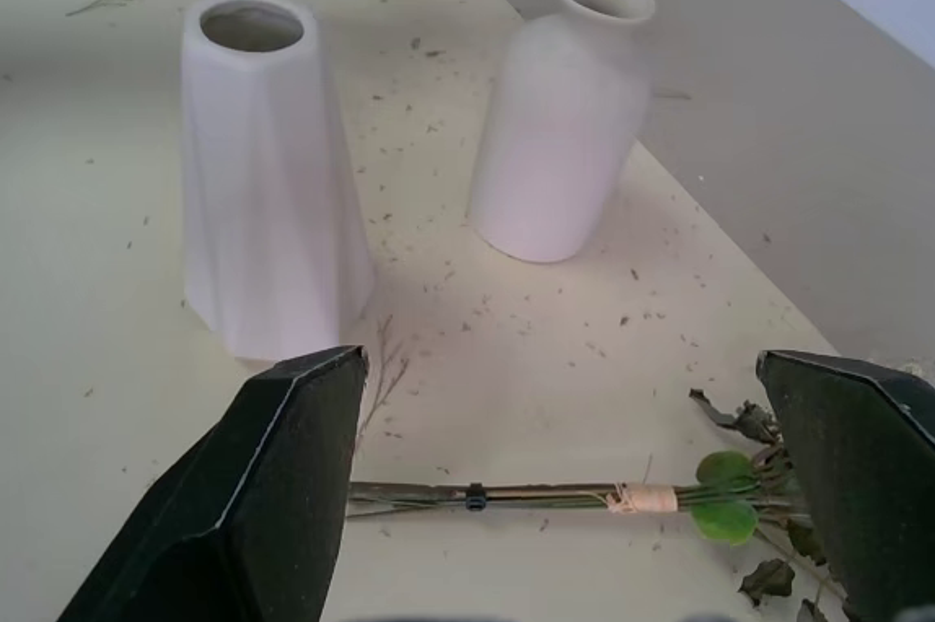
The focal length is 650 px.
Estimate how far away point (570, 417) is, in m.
0.305
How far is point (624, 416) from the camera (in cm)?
31.2
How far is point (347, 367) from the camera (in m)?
0.098
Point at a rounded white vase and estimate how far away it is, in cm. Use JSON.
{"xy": [570, 96], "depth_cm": 27.8}
